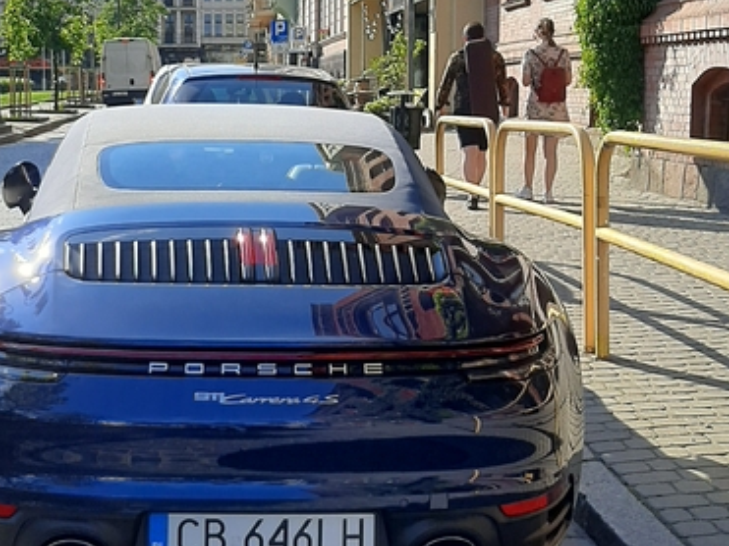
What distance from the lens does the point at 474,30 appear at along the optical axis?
547 inches

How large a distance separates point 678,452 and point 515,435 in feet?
6.52

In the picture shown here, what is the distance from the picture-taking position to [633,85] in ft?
48.6

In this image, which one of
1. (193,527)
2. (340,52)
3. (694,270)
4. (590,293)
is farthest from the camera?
(340,52)

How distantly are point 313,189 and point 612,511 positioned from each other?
1.48 meters

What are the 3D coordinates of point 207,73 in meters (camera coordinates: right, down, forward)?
(-1.26, -1.60, 10.01)

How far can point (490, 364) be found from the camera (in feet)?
10.8

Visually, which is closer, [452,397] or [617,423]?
[452,397]

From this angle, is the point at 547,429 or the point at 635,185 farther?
the point at 635,185

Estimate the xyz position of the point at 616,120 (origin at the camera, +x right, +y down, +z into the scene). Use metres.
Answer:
(2.95, -1.79, 15.01)

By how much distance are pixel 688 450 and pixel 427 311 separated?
217 cm

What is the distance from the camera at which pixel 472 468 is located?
3.17 metres

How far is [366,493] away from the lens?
309 cm

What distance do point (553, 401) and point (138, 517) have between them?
3.68 feet

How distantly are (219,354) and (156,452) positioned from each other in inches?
11.1

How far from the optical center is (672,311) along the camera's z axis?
7776 millimetres

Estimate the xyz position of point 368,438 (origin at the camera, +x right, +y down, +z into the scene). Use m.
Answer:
(0.01, 0.40, 3.10)

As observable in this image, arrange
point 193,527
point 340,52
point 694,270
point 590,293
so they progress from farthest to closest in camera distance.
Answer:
point 340,52 → point 590,293 → point 694,270 → point 193,527

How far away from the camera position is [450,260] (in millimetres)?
3559

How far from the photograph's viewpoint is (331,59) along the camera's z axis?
1872 inches

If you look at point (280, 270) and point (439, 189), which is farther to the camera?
point (439, 189)

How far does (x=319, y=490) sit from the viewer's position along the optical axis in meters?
3.07

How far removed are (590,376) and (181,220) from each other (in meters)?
3.12
